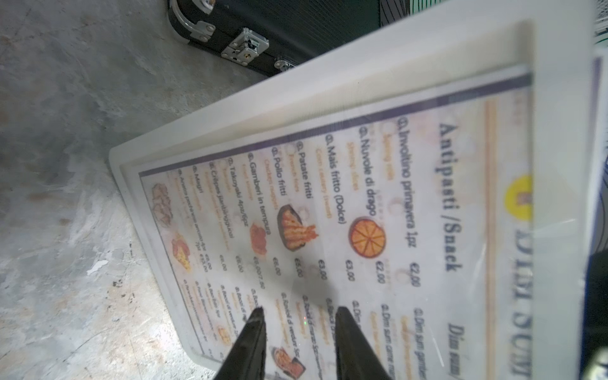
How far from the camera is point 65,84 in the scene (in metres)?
0.134

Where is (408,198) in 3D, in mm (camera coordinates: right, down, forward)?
(40, 2, 78)

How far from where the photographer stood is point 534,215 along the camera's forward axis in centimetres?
6.2

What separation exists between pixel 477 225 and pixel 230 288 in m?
0.121

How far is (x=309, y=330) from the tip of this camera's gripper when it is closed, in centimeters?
1.8

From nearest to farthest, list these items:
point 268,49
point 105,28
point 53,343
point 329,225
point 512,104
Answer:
point 512,104
point 329,225
point 53,343
point 105,28
point 268,49

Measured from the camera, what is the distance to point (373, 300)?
0.288 ft

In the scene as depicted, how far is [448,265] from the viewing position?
0.251 feet

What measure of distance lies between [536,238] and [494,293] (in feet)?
0.071

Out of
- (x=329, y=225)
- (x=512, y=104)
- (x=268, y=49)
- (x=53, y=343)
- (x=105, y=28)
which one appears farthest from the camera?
(x=268, y=49)

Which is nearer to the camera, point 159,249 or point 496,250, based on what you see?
point 496,250

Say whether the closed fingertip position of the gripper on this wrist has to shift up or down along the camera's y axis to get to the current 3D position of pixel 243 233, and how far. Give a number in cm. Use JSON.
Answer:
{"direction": "up", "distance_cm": 3.1}

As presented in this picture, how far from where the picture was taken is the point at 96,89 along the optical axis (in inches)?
5.67

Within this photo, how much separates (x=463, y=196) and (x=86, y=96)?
216 millimetres

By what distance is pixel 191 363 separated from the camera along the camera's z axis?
7.21 inches

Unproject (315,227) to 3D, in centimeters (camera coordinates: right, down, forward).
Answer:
(0.7, 1.4, 9.6)

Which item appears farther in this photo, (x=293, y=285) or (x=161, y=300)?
(x=161, y=300)

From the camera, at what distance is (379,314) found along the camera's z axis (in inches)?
3.47

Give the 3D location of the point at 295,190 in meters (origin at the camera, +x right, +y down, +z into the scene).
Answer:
(-0.002, -0.001, 0.097)

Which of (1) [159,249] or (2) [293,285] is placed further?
(1) [159,249]

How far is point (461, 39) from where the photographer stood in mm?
59

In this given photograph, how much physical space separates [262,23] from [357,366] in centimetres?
20.9

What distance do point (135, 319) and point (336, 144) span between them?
0.185 metres

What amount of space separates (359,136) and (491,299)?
0.070 metres

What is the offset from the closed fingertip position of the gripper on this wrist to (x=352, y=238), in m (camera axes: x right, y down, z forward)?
(0.022, -0.033, -0.007)

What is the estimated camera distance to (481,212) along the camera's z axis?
69 mm

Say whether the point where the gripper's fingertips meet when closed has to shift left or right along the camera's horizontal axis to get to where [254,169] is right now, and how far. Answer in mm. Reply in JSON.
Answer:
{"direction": "left", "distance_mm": 22}
